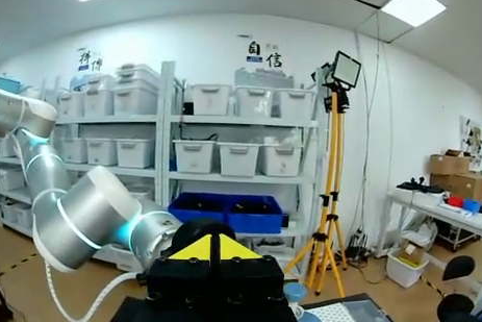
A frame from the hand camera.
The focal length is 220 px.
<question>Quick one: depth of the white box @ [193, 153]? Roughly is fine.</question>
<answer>60 inches</answer>
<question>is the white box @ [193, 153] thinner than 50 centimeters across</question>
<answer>Yes</answer>
